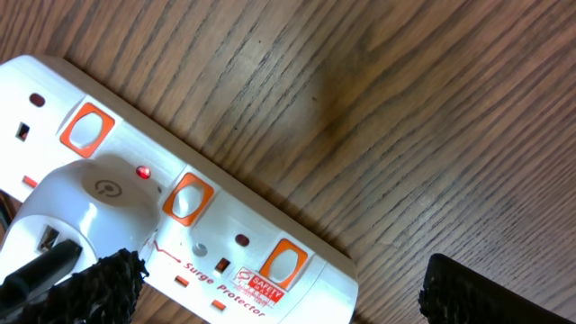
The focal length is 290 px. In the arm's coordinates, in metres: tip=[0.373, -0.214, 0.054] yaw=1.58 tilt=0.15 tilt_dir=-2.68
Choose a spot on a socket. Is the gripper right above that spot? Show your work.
Socket: at (236, 216)
Going straight down, the gripper lands at: (293, 193)
Error right in the image ≈ -0.026 m
Error up in the image ≈ -0.005 m
Image right, in the arm's axes = (cos(yaw), sin(yaw)) = (cos(1.58), sin(1.58)) = (-0.009, 1.000)
Image up, in the arm's axes = (-sin(yaw), cos(yaw)) = (-1.000, -0.009)
Move = error right × image right + error up × image up = -0.026 × (-0.009, 1.000) + (-0.005) × (-1.000, -0.009) = (0.005, -0.026) m
Target = tip + move = (0.373, -0.214) + (0.005, -0.026) = (0.378, -0.240) m
Distance to move = √(0.005² + (-0.026)²) = 0.026 m
Lined up (within 0.02 m)? 0.026 ≥ 0.02, so no
